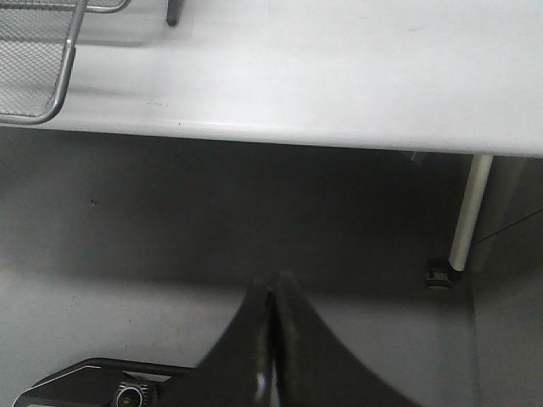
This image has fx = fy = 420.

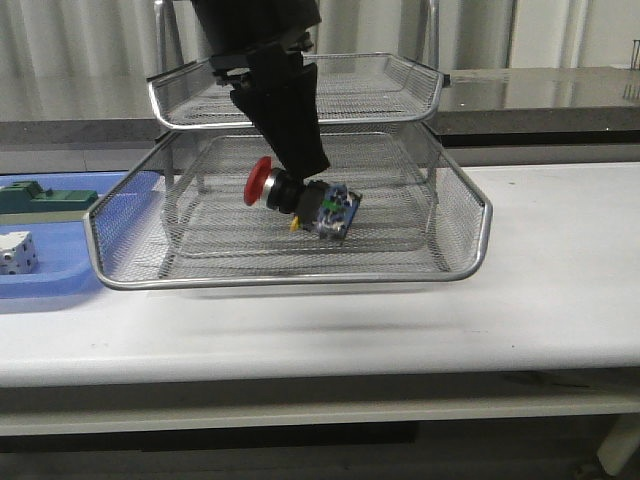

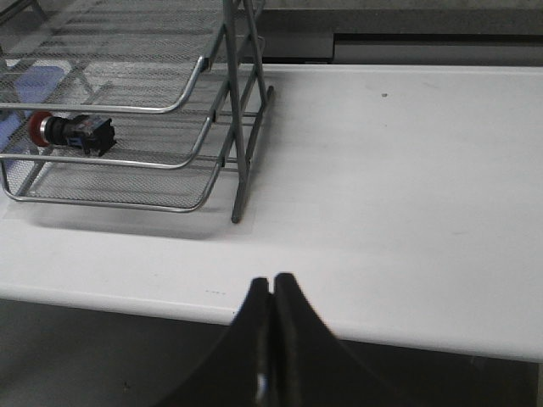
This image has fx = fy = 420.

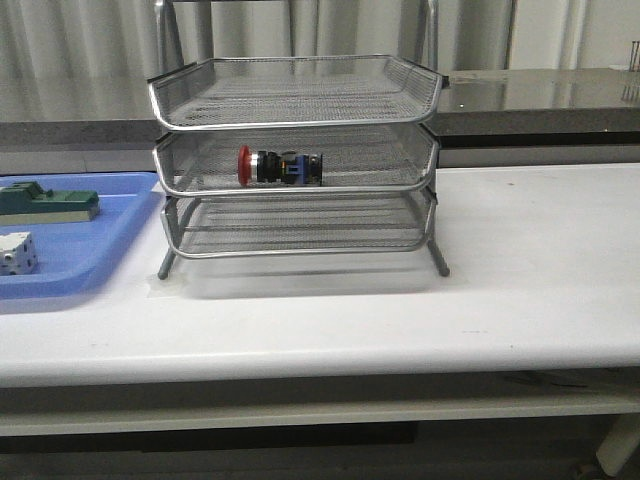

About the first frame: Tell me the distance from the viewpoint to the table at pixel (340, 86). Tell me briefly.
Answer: Depth: 40.4 cm.
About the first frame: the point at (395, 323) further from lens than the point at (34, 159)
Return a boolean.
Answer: False
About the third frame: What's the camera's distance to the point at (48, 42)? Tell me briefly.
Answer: Looks like 48.3 cm.
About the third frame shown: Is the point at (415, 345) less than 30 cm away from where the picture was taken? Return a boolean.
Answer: False
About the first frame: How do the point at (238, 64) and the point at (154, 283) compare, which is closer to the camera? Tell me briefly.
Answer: The point at (238, 64), by the look of it.
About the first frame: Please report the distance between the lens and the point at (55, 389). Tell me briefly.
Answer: Looks like 86.7 cm.
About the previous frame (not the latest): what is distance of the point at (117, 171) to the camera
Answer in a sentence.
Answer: It's about 55.5 cm away.
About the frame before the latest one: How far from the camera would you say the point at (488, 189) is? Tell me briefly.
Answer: 49.2 cm, roughly.
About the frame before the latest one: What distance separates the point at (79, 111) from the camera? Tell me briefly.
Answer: 38.2 cm.
